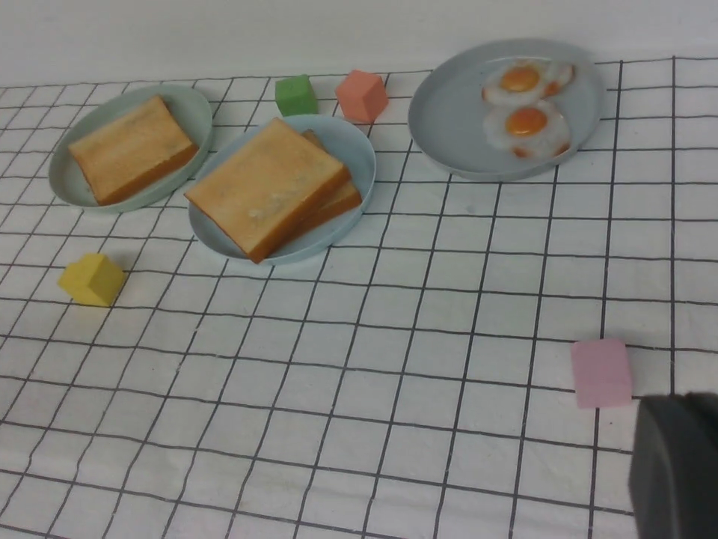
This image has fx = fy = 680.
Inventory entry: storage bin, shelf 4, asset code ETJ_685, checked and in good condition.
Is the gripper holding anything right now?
No, it doesn't appear to be holding anything.
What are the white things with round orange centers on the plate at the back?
Fried eggs, possibly toy ones
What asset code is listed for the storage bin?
ETJ_685
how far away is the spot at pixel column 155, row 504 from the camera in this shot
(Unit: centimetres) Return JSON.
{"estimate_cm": 51.1}
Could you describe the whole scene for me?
Three round plates of food sit toward the back of a white surface marked with a grid of dark lines. A few small colored blocks are scattered around them, and part of a dark object, probably the gripper, shows at the lower right edge.
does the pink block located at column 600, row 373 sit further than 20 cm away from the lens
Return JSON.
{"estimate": true}
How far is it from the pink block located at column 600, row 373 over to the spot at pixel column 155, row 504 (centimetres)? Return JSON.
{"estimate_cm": 33.3}
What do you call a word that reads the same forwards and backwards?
A palindrome
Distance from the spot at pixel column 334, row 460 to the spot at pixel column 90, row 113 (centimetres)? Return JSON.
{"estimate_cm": 54.2}
